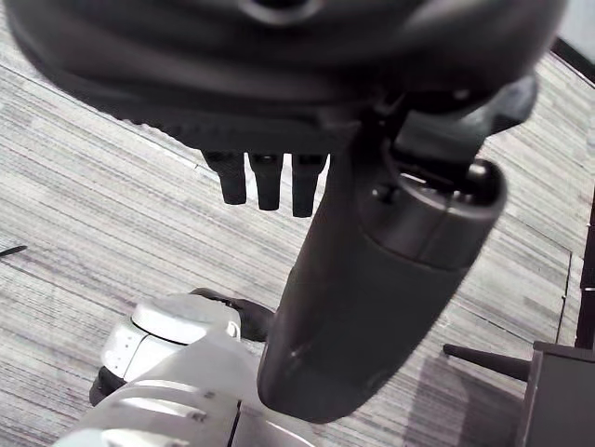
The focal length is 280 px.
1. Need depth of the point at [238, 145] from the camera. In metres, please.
0.067 m from the camera.
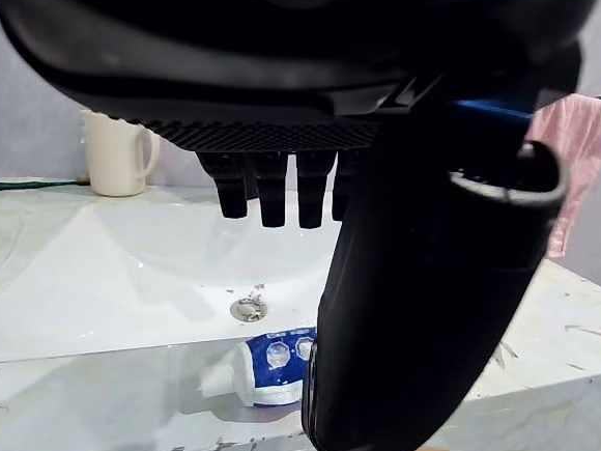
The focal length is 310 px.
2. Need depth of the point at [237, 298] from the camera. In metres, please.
0.493 m from the camera.
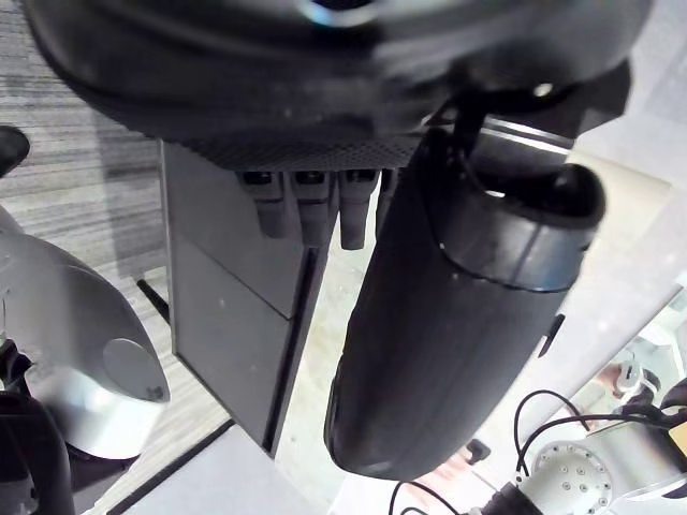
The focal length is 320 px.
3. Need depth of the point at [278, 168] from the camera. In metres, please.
0.087 m from the camera.
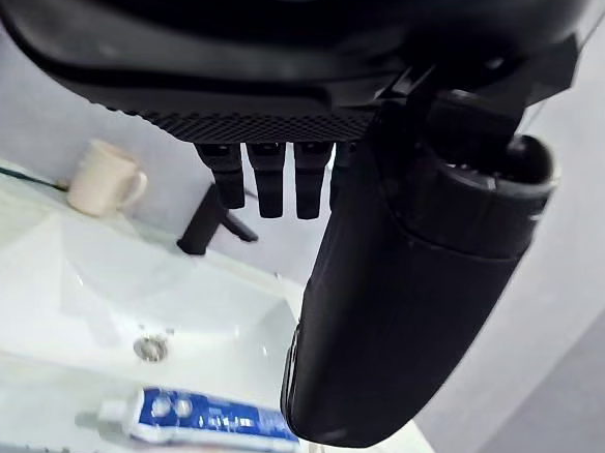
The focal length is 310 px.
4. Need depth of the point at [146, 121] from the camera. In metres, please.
0.572 m from the camera.
